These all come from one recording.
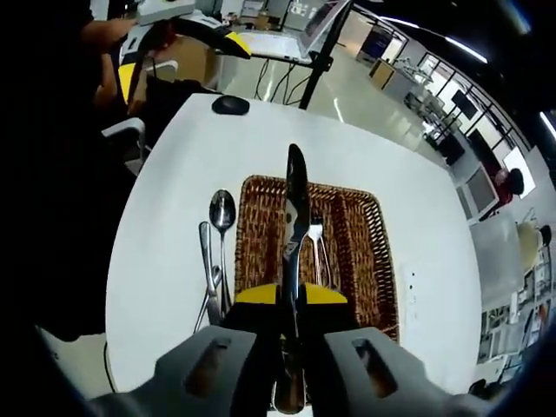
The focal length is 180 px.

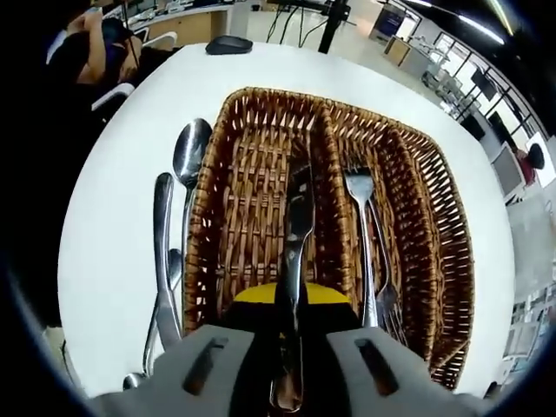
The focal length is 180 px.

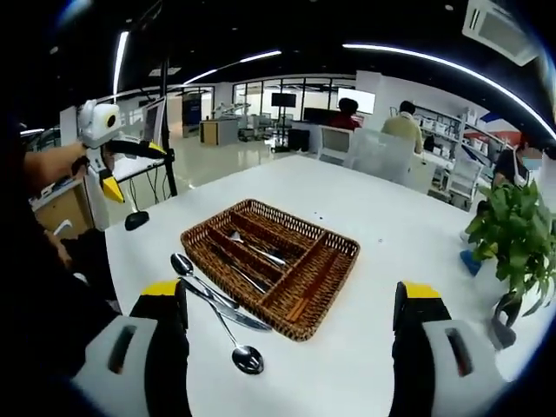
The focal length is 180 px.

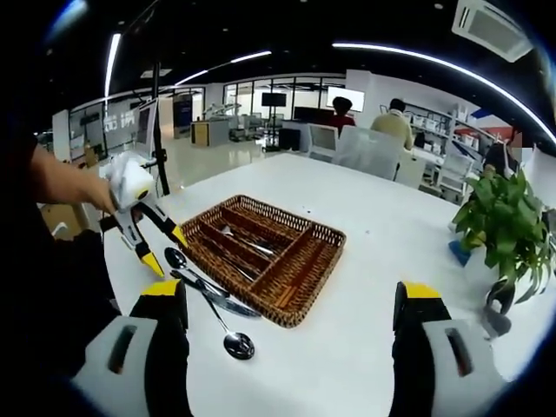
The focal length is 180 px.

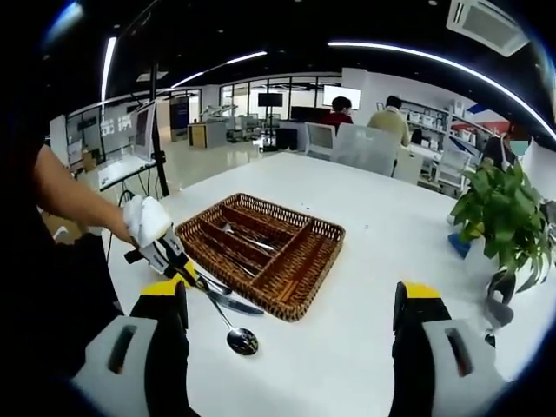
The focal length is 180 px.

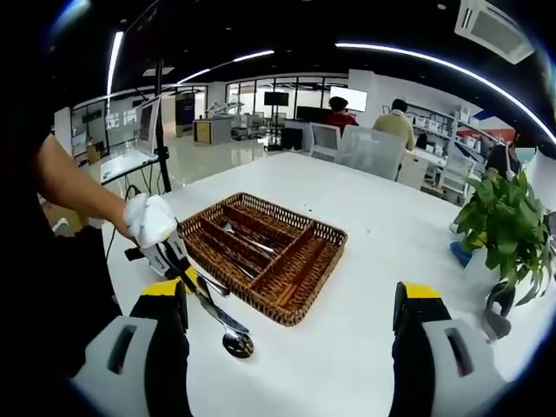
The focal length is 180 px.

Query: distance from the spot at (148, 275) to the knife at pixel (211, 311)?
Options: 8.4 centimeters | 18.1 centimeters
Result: 18.1 centimeters
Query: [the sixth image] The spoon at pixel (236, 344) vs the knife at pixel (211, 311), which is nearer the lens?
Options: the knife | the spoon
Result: the spoon
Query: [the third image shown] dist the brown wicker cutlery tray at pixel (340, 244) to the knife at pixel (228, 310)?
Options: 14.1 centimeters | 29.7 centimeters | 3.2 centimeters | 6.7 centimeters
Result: 29.7 centimeters
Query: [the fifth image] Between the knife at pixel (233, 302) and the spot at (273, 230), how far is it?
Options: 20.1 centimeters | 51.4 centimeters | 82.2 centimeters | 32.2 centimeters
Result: 20.1 centimeters
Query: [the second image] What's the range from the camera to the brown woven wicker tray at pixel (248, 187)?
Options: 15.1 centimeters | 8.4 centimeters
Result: 15.1 centimeters
